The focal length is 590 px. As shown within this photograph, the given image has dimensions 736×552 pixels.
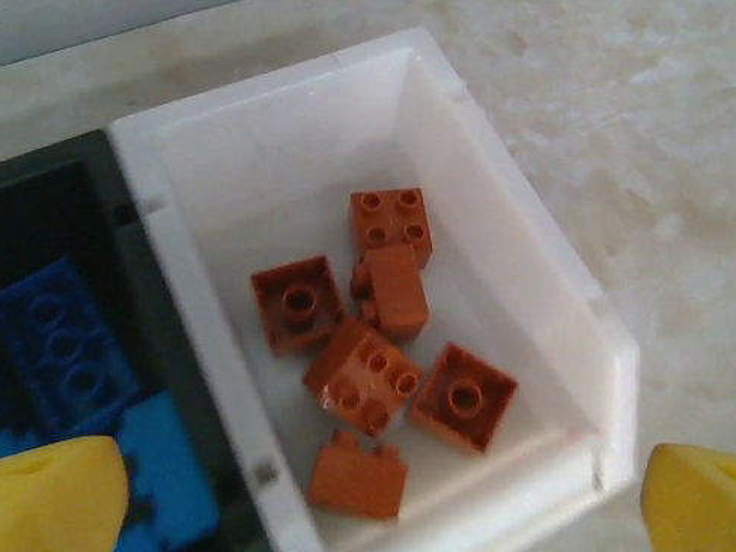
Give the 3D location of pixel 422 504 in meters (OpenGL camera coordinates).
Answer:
(0.021, -0.088, -0.231)

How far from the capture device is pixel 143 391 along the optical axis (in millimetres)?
219

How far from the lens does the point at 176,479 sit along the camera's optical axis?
0.648 feet

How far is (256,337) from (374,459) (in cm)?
7.4

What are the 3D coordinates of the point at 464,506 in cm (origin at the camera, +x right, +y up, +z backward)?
(3.1, -7.4, -19.2)

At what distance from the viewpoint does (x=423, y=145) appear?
244 millimetres

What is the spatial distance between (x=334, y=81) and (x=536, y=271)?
10.0 cm

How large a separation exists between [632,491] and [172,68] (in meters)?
0.292

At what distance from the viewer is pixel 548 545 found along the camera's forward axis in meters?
0.232

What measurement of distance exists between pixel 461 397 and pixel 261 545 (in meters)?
0.102

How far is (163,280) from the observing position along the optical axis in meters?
0.178

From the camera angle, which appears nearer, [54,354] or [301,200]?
[54,354]

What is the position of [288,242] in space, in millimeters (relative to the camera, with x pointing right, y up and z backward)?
(-36, 15, -266)

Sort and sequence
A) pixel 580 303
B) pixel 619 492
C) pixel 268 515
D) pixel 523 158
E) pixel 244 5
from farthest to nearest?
pixel 244 5, pixel 523 158, pixel 619 492, pixel 580 303, pixel 268 515

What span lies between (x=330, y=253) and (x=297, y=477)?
95 mm

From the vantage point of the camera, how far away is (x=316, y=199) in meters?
0.271

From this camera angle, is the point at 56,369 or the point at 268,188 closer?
the point at 56,369

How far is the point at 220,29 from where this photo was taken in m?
0.314

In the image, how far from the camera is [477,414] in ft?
0.749

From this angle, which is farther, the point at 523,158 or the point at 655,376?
the point at 523,158

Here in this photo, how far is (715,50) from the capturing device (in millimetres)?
337

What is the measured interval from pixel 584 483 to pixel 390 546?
0.239 ft

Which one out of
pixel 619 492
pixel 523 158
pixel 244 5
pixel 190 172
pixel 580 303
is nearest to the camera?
pixel 580 303
